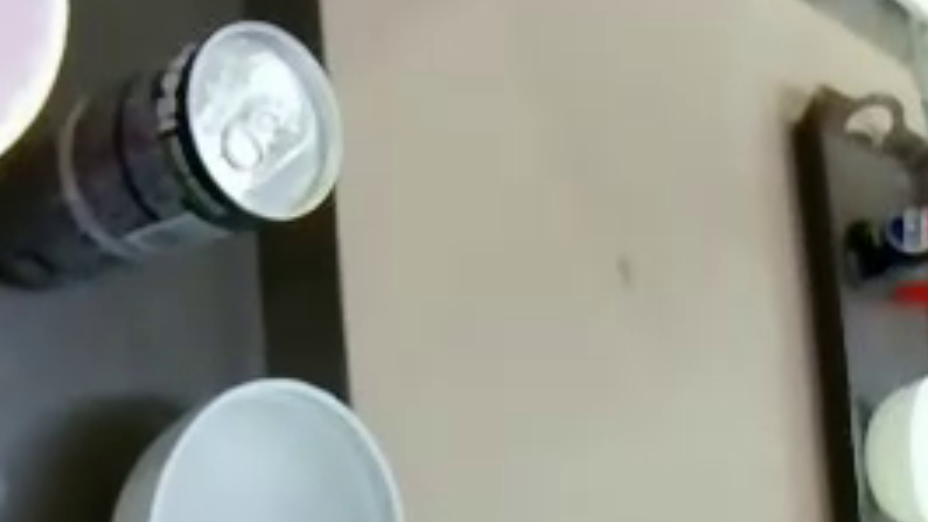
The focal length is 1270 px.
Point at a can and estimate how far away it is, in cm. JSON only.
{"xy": [211, 145], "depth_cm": 30.1}
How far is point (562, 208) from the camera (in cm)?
63.1
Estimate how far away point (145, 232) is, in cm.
33.4
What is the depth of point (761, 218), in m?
0.810
